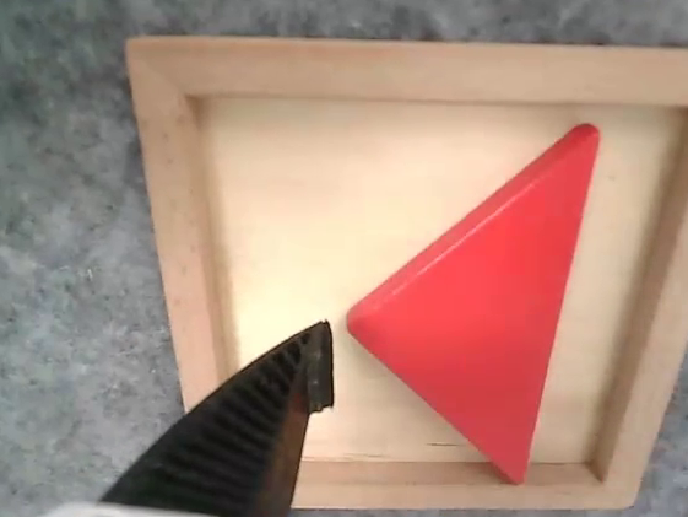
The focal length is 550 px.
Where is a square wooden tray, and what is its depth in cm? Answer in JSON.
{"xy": [161, 206], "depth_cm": 12.0}
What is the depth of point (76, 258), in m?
0.131
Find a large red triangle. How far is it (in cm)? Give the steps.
Position in the image: (491, 317)
Edges: (399, 269), (560, 305)
Apparent size = √((560 − 399)² + (305 − 269)²) = 165 px
Actual size ≈ 4.0 cm
Distance from the camera = focal length × actual size ÷ apparent size = 550 × 4.0 ÷ 165 = 13.3 cm
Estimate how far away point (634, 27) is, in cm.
11.4
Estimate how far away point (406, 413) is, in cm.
15.4
